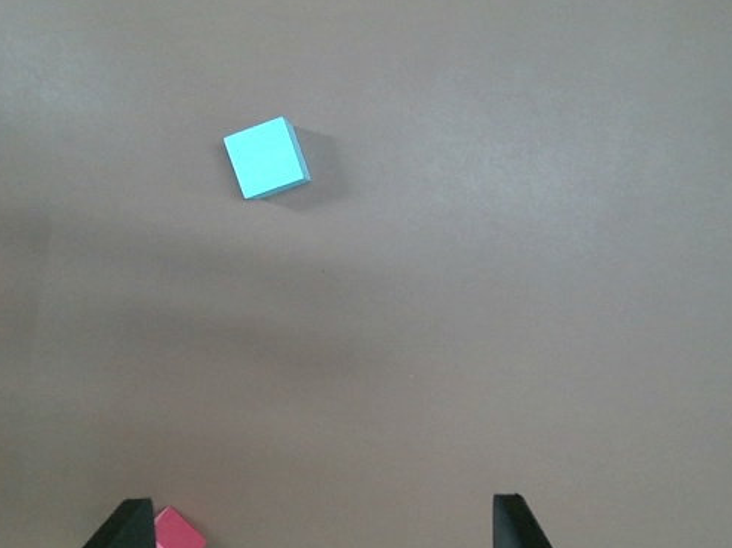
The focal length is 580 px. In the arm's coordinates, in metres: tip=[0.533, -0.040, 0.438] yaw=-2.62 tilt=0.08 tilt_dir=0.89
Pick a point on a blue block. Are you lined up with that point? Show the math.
Blue block: pixel (265, 154)
Spot straight below the gripper: (381, 289)
Offset right in the image ≈ -0.102 m
Offset up in the image ≈ 0.134 m
Image right, in the arm's axes = (cos(yaw), sin(yaw)) = (cos(-2.62), sin(-2.62)) = (-0.867, -0.498)
Image up, in the arm's axes = (-sin(yaw), cos(yaw)) = (0.498, -0.867)
Move = offset right × image right + offset up × image up = -0.102 × (-0.867, -0.498) + 0.134 × (0.498, -0.867) = (0.155, -0.065) m
Target = tip + move = (0.533, -0.040) + (0.155, -0.065) = (0.688, -0.105) m
Distance to move = √(0.155² + (-0.065)²) = 0.168 m
Lined up (within 0.02 m)? 0.168 ≥ 0.02, so no
